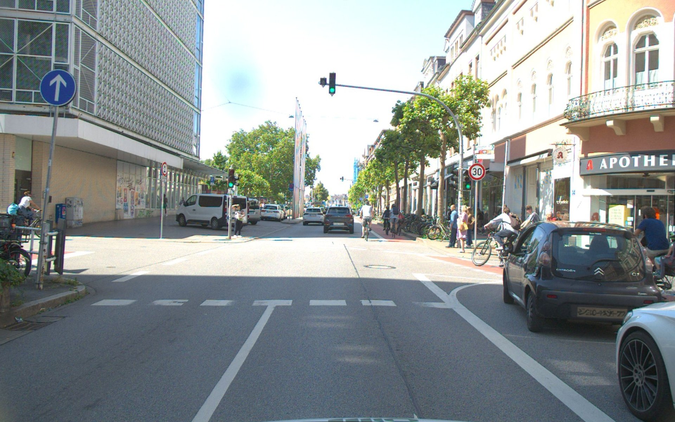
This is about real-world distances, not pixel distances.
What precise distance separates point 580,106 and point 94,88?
23613mm

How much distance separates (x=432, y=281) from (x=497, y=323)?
431cm

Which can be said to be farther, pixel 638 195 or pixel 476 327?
pixel 638 195

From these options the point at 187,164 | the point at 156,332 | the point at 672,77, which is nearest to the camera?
the point at 156,332

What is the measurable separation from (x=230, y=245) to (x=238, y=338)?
49.3ft

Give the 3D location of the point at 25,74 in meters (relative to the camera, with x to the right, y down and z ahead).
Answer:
(-15.18, -6.04, 27.10)

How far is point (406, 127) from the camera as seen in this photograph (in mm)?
28289

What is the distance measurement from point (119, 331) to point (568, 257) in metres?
5.65

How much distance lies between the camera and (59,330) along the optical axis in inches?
284

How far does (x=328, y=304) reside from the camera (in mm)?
9018

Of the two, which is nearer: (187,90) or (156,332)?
(156,332)

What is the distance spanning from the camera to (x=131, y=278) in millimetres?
11850

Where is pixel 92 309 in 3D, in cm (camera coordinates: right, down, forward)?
(-378, 147, 857)

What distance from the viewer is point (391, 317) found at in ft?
26.5

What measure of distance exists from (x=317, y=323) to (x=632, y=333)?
4.09m

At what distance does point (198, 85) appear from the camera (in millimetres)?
52009

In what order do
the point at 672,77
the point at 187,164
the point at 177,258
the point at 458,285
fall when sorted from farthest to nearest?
the point at 187,164, the point at 672,77, the point at 177,258, the point at 458,285

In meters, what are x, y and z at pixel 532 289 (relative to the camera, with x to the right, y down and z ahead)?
(2.65, 1.10, 7.97)

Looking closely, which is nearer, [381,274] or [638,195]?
[381,274]

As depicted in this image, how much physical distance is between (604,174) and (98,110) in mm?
25052

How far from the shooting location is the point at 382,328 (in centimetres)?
735

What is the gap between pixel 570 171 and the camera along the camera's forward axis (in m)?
25.0

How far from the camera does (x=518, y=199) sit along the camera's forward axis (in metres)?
32.6
